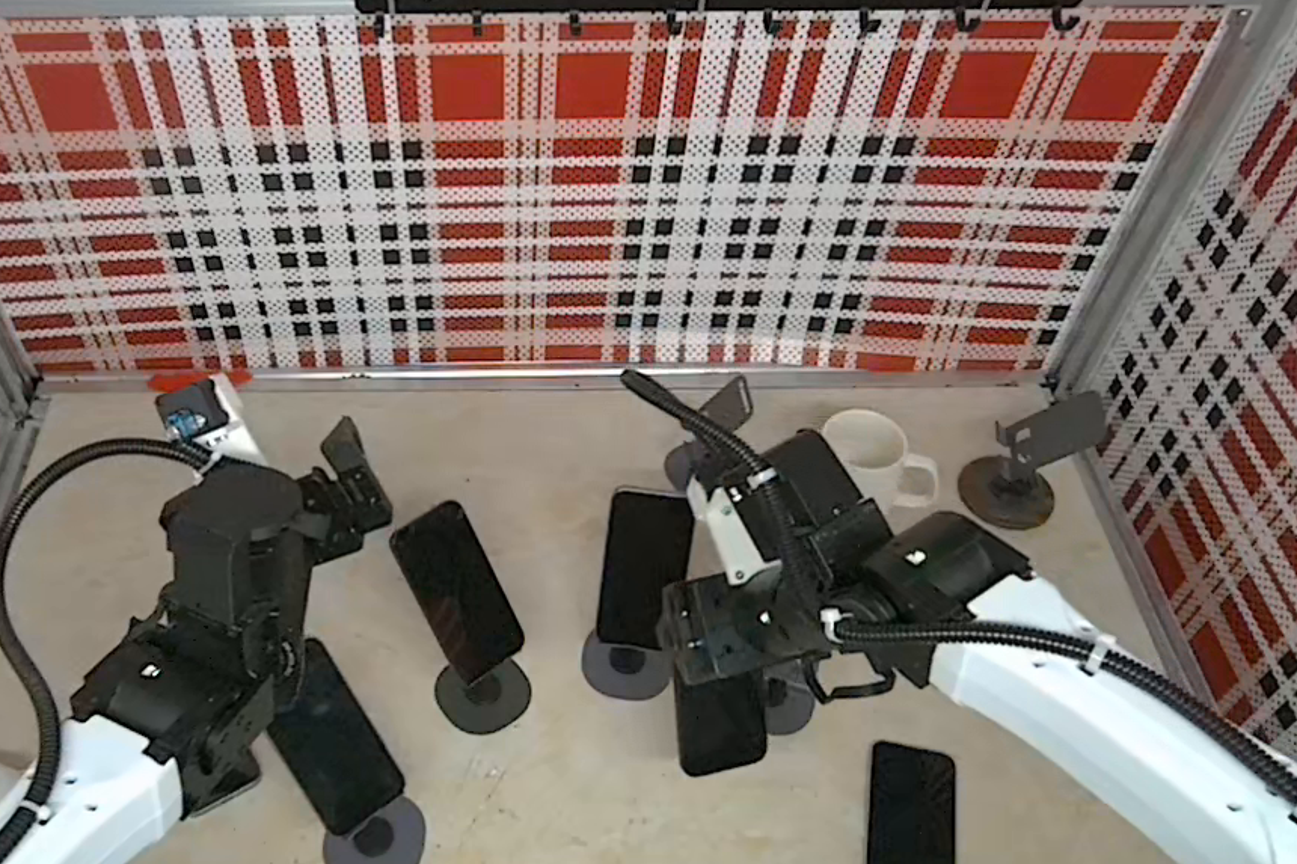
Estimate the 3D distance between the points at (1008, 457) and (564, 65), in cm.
56.4
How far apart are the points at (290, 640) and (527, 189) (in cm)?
63.2
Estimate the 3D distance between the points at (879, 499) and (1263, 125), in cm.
45.4
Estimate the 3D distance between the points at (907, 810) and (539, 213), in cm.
65.8
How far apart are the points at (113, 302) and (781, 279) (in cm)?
72.7
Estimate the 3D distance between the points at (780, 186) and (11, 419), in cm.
88.2
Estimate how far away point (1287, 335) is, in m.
0.93
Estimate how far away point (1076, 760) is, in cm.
50.5
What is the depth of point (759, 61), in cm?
99.3
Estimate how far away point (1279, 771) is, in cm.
45.9
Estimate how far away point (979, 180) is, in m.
1.09
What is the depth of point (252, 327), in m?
1.24
